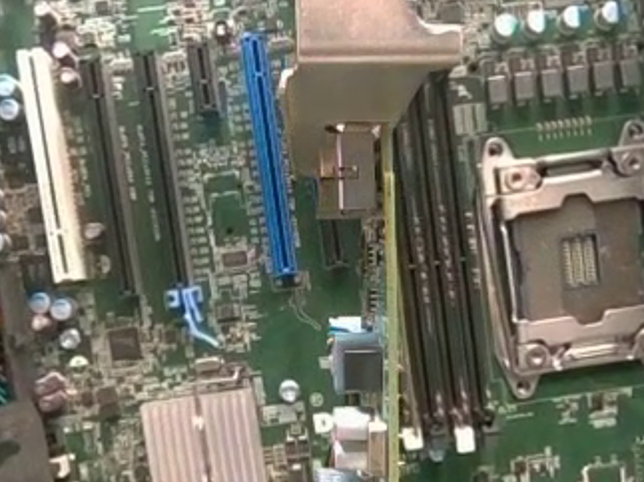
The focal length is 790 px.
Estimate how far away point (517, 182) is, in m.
0.30
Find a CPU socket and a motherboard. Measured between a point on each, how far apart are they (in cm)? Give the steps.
CPU socket: pixel (577, 224), depth: about 30.7 cm
Motherboard: pixel (603, 441), depth: about 31.9 cm
Gap in the image plane: about 8.8 cm
Depth gap = 31.9 - 30.7 = 1.2 cm
Distance = sqrt(gap in the image plane^2 + depth gap^2) = sqrt(8.8^2 + 1.2^2) = 8.9 cm
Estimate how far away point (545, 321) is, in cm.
30.9
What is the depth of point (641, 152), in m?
0.30
